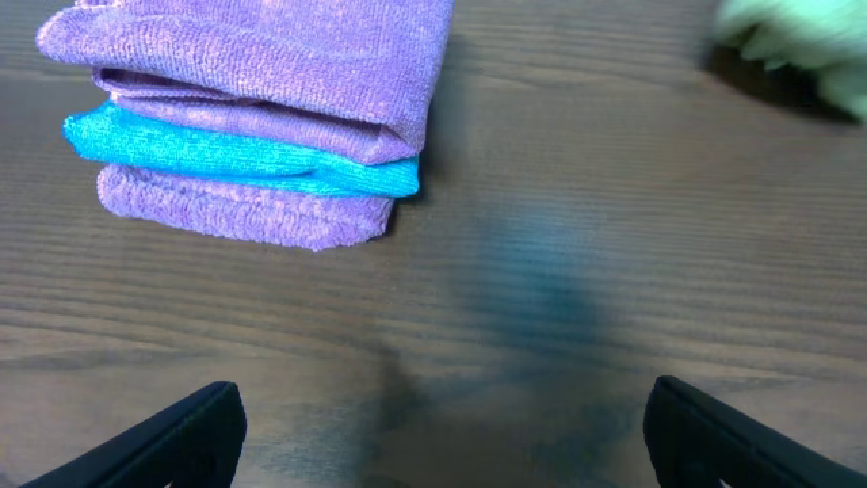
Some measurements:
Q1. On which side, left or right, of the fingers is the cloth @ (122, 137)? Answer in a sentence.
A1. To center on the cloth @ (122, 137), the arm must translate left.

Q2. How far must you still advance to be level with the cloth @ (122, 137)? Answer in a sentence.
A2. Looking down the gripper's axis, the fingertips are behind the cloth @ (122, 137) by 12.1 cm.

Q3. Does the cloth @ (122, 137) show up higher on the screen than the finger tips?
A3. Yes.

